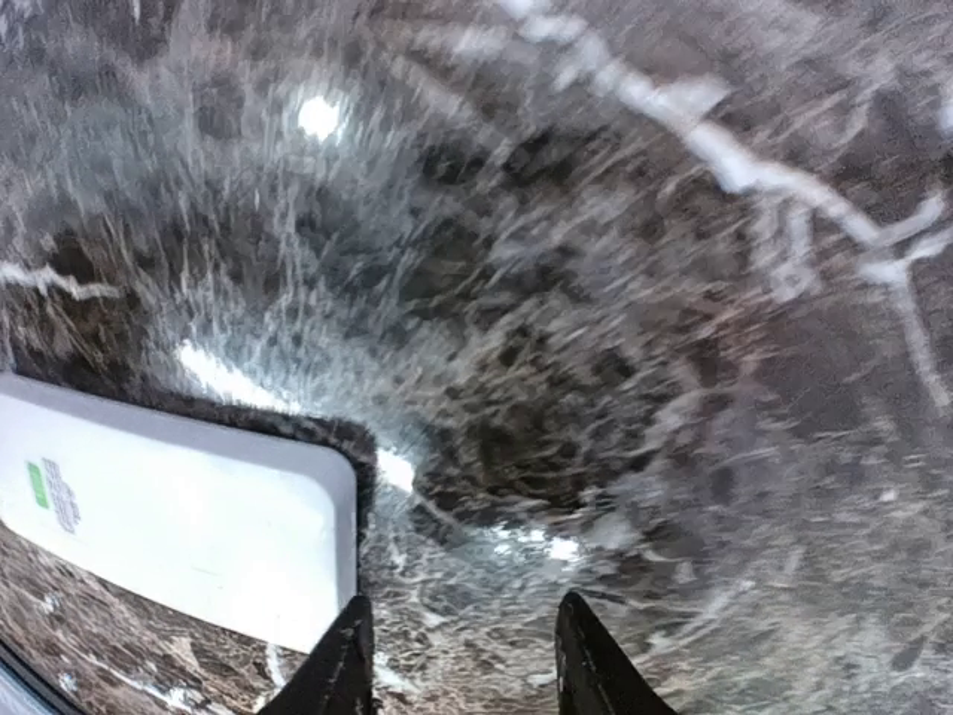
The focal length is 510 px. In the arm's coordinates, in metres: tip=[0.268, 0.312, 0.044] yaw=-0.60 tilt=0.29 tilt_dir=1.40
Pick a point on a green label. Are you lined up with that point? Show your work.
Green label: at (32, 468)
Where the gripper would land: (475, 560)
Gap right in the picture ≈ -0.129 m
Gap up in the picture ≈ 0.017 m
Picture right, in the arm's axes = (cos(yaw), sin(yaw)) = (cos(-0.60), sin(-0.60)) = (0.825, -0.565)
Picture up, in the arm's axes = (-sin(yaw), cos(yaw)) = (0.565, 0.825)
Move = gap right * picture right + gap up * picture up = -0.129 * (0.825, -0.565) + 0.017 * (0.565, 0.825) = (-0.097, 0.087) m
Target = tip + move = (0.268, 0.312) + (-0.097, 0.087) = (0.171, 0.399) m
Length of the move = sqrt((-0.097)^2 + 0.087^2) = 0.130 m
Lined up (within 0.02 m)? 0.130 >= 0.02, so no
